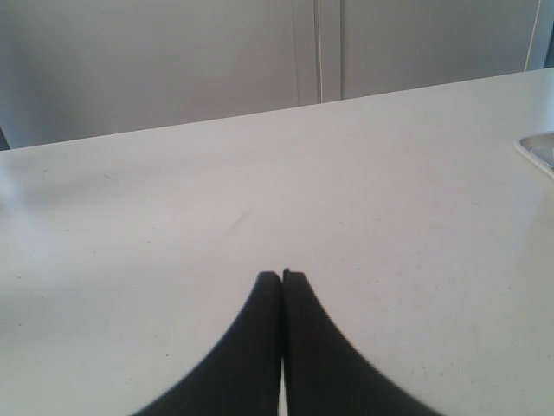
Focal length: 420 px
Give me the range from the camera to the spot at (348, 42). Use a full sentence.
The depth of the spot at (348, 42) is 108 centimeters.
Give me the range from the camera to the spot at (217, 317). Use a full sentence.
The depth of the spot at (217, 317) is 33 centimeters.
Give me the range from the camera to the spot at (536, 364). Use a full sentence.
The depth of the spot at (536, 364) is 27 centimeters.
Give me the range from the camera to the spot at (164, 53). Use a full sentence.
The depth of the spot at (164, 53) is 100 centimeters.
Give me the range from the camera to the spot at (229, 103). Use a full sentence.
The depth of the spot at (229, 103) is 109 centimeters.
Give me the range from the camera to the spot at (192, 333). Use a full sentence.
The depth of the spot at (192, 333) is 32 centimeters.
